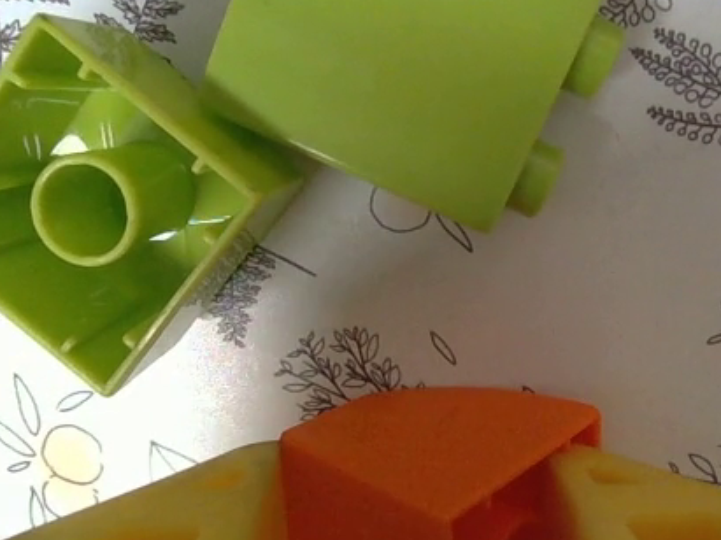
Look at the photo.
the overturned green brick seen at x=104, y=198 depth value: 9 cm
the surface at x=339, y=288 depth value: 10 cm
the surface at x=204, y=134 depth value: 8 cm
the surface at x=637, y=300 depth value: 9 cm
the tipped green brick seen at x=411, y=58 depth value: 7 cm
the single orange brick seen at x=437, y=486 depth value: 8 cm
